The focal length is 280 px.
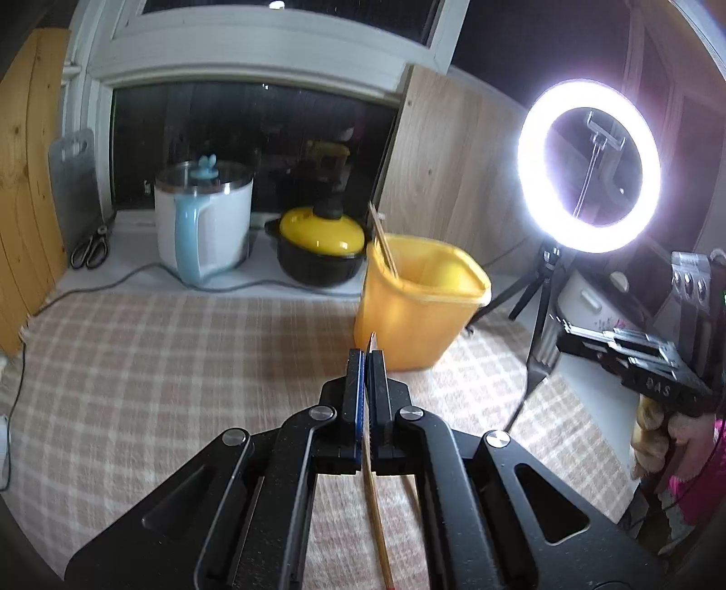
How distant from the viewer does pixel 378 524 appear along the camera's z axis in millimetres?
188

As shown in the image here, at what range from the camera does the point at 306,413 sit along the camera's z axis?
0.08m

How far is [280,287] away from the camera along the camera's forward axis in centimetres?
43.4

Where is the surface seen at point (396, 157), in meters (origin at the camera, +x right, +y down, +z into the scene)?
(0.060, -0.242, 0.481)

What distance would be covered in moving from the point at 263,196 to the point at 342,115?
0.800ft

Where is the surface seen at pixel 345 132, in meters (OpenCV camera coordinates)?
(-0.040, -0.324, 0.526)

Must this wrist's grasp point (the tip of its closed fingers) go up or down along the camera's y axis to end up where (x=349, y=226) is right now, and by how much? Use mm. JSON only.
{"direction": "up", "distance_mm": 135}

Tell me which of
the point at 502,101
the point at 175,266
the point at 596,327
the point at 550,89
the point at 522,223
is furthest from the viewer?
the point at 522,223

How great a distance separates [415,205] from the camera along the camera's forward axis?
54.5 cm

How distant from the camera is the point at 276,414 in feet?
0.86

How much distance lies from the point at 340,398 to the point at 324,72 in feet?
1.67

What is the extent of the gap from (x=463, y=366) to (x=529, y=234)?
20.25 inches

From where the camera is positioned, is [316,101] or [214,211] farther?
[316,101]

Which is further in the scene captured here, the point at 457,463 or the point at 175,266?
the point at 175,266

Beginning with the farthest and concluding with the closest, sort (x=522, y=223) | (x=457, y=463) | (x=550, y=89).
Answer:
(x=522, y=223)
(x=550, y=89)
(x=457, y=463)

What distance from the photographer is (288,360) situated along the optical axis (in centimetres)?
32.6

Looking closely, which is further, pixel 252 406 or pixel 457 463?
pixel 252 406

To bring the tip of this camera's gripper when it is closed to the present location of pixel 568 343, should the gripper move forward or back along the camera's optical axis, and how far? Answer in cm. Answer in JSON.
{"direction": "forward", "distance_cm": 4.1}

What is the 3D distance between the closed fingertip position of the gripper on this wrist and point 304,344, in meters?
0.24

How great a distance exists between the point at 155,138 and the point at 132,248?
23.3 cm

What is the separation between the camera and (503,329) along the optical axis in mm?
502

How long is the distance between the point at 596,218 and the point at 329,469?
470mm

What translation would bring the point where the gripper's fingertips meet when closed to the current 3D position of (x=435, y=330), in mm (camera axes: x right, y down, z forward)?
(81, 15, 179)

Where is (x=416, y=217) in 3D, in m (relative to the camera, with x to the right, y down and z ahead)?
(0.108, -0.143, 0.560)

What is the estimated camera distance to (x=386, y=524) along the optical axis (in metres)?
0.19

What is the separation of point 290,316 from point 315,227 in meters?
0.14

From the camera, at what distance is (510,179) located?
0.58m
